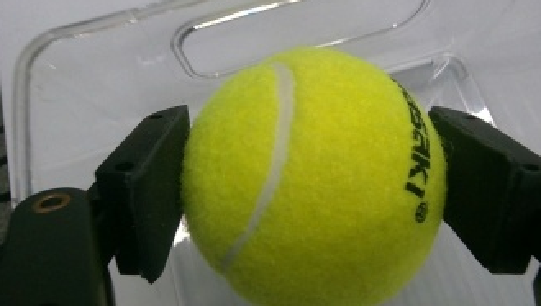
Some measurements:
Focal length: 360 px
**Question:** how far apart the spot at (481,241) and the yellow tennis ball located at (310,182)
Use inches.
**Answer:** They're about 2.0 inches apart.

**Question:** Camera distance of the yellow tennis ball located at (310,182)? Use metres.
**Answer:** Its depth is about 0.058 metres.

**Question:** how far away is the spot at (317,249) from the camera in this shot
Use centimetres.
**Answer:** It's about 6.0 centimetres away.

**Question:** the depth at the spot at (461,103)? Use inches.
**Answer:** Around 6.1 inches.

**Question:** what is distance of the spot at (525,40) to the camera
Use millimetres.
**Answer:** Estimated at 162 millimetres.

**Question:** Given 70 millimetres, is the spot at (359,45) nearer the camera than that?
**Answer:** No.

